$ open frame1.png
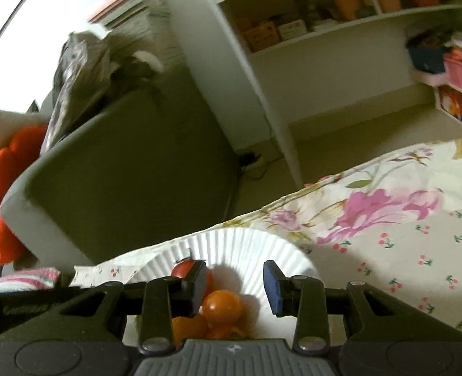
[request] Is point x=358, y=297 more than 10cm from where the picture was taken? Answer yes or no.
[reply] No.
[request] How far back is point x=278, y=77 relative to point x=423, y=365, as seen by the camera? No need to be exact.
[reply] It's 95cm deeper.
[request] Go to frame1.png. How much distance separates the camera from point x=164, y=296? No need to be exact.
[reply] Approximately 8cm.
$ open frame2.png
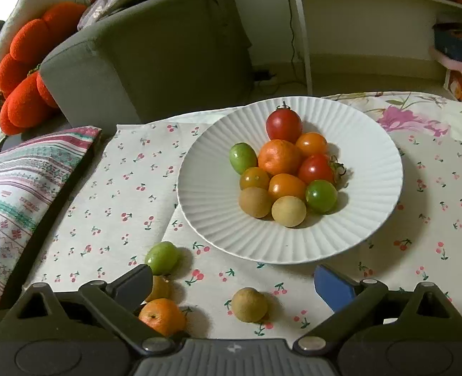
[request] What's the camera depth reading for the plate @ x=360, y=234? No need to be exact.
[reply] Looks like 17cm.
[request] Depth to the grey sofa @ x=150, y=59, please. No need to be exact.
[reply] The grey sofa @ x=150, y=59 sits about 41cm away.
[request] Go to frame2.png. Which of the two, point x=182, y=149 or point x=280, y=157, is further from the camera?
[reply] Point x=182, y=149 sits farther back.
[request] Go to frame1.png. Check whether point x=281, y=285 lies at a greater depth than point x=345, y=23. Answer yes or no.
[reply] No.
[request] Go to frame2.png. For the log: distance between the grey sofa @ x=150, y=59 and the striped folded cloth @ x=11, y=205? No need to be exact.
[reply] Looks like 33cm.
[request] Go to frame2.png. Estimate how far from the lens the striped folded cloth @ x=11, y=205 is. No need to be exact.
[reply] Depth: 29cm.
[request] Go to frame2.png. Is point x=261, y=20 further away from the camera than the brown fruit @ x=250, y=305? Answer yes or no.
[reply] Yes.
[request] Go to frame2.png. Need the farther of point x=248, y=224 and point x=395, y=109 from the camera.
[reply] Point x=395, y=109 is the more distant one.
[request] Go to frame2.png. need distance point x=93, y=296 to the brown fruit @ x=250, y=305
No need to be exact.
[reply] Roughly 13cm in a straight line.
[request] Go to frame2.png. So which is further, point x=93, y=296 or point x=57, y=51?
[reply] The farther one is point x=57, y=51.
